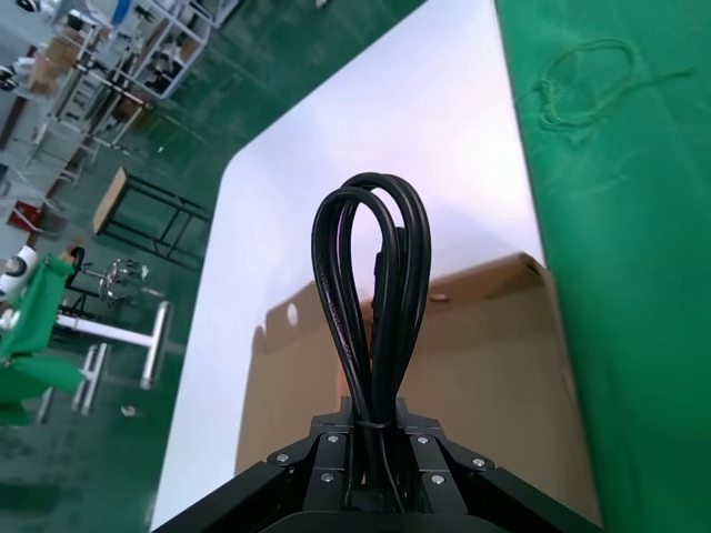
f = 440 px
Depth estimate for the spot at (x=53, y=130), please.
4.47 m
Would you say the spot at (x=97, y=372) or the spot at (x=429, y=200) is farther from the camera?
The spot at (x=97, y=372)
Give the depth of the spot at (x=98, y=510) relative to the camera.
2.38 m
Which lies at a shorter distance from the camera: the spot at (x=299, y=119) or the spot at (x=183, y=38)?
The spot at (x=299, y=119)
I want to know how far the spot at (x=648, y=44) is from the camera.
0.36 m
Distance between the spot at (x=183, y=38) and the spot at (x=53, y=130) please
1.77 m
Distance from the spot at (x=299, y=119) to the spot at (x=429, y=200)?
0.36 m
